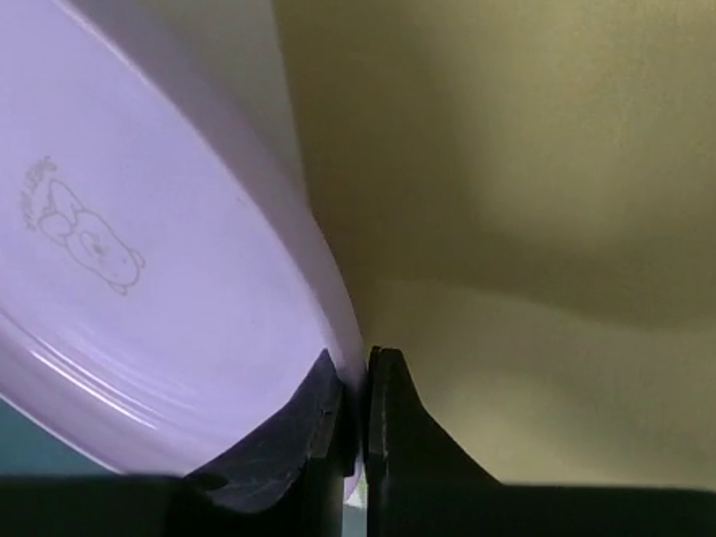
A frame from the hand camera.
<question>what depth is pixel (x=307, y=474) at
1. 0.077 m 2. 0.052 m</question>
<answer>1</answer>
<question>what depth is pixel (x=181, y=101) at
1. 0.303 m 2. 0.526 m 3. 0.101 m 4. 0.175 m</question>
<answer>3</answer>
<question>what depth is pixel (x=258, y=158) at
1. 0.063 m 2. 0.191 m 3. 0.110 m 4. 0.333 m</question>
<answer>3</answer>
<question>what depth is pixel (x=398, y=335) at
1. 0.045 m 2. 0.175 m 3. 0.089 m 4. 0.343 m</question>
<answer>2</answer>
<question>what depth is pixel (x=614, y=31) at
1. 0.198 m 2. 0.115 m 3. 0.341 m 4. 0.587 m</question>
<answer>2</answer>
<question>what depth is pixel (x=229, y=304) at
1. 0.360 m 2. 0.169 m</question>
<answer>2</answer>
